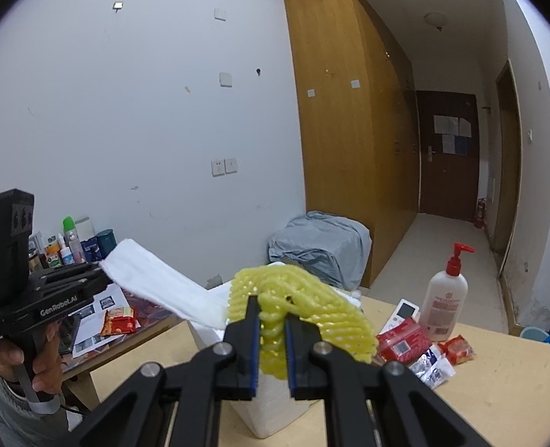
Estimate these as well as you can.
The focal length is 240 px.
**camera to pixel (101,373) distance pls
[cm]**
about 31.3 cm

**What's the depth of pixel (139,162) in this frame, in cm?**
about 92.4 cm

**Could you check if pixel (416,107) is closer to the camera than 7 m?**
yes

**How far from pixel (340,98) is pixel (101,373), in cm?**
about 183.0 cm

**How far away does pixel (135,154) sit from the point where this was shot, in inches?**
about 35.6 in

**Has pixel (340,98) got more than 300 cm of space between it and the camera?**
no

